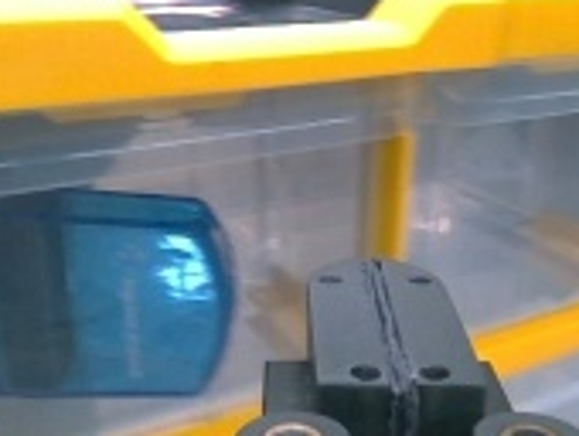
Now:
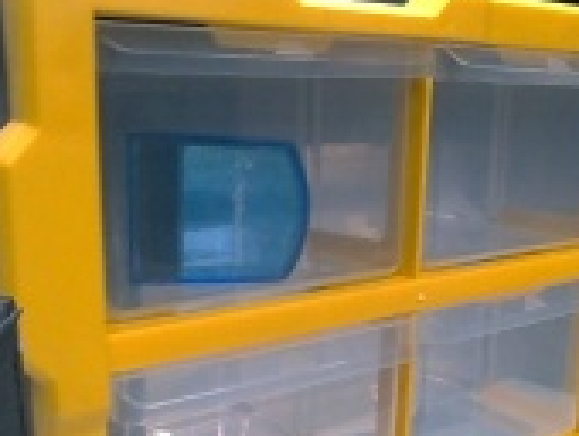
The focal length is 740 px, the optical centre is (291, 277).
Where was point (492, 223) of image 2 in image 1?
[504, 284]
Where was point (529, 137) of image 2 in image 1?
[568, 167]
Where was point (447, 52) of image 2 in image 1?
[441, 88]
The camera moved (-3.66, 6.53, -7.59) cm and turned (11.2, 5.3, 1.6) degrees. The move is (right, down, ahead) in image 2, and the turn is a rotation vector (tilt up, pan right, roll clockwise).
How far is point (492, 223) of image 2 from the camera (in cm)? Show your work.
Match in image 1: (504, 284)
Lens distortion: small
With the camera's turn undone = (504, 284) rotated by (-11.2, -5.3, -1.6) degrees = (437, 424)
Shift in y = 424 - 223 = 201 px
Pixels from centre = 424 - 277 = 147 px
Depth = (focal length · move down - pixels from centre · move ahead) / shift = (740 · 6.53 - 147 · (-7.59)) / 201 = (4832.2 - (-1115.73)) / 201 = 5947.93 / 201 = 29.6 cm
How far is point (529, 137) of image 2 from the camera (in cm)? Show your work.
Match in image 1: (568, 167)
Lens distortion: small
With the camera's turn undone = (568, 167) rotated by (-11.2, -5.3, -1.6) degrees = (489, 307)
Shift in y = 307 - 137 = 170 px
Pixels from centre = 307 - 277 = 30 px
Depth = (focal length · move down - pixels from centre · move ahead) / shift = (740 · 6.53 - 30 · (-7.59)) / 170 = (4832.2 - (-227.7)) / 170 = 5059.9 / 170 = 29.8 cm
